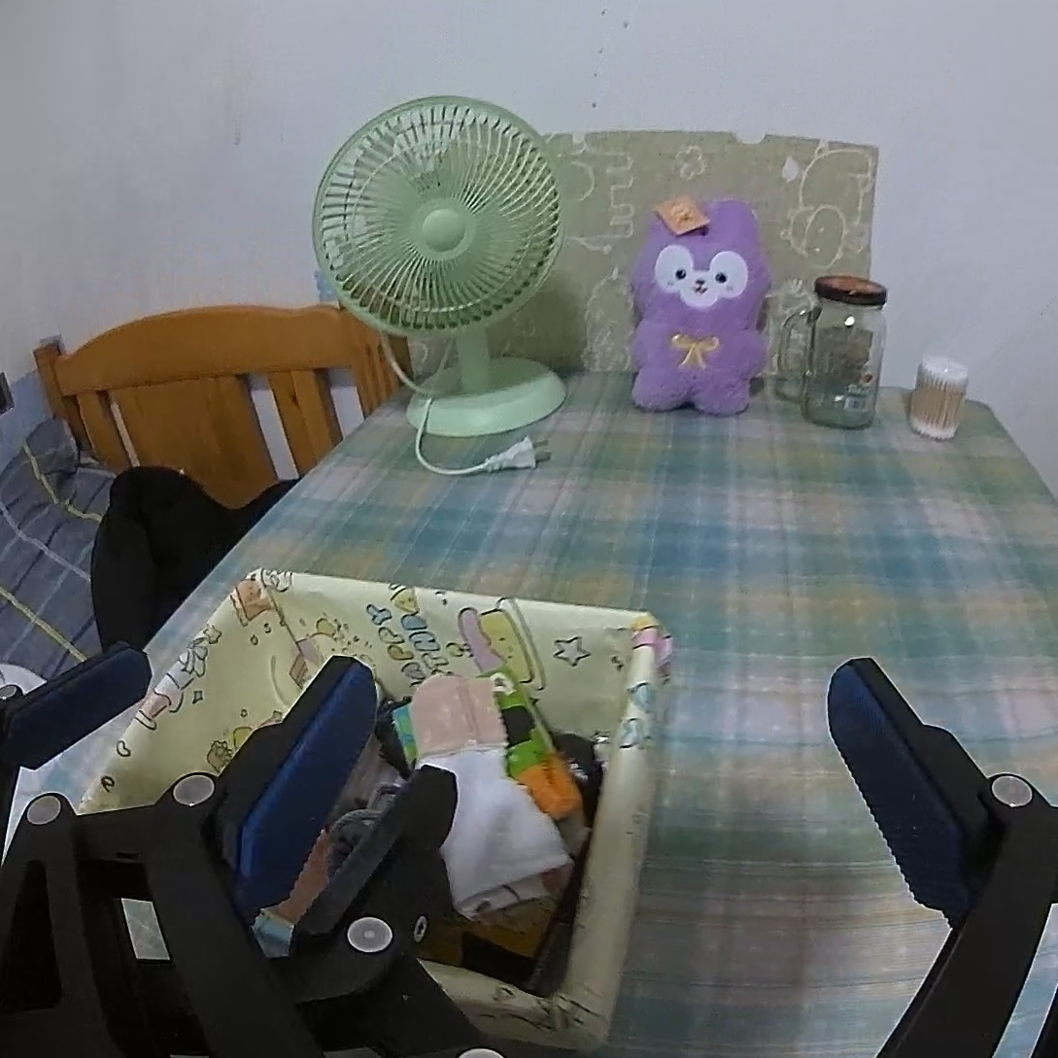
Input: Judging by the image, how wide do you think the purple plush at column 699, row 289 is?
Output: I'd say 123 millimeters.
